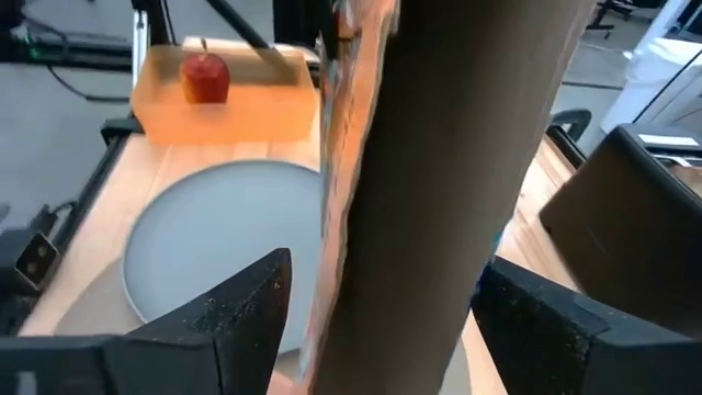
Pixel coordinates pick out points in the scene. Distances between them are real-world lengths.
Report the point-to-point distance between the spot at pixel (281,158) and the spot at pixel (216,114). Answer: Taking depth into account, the spot at pixel (281,158) and the spot at pixel (216,114) are 107 millimeters apart.
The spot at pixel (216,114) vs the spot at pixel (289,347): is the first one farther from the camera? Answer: yes
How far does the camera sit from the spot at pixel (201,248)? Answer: The camera is separated from the spot at pixel (201,248) by 382 millimeters.
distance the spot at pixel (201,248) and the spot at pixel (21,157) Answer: Going straight from the spot at pixel (201,248) to the spot at pixel (21,157) covers 1779 millimeters.
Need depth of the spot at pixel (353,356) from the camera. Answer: Measured from the camera, the spot at pixel (353,356) is 91 millimeters away.
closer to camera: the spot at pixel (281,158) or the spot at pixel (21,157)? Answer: Of the two, the spot at pixel (281,158) and the spot at pixel (21,157), the one nearest the camera is the spot at pixel (281,158).
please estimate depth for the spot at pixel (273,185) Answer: Along the camera's viewing axis, the spot at pixel (273,185) is 462 millimeters out.
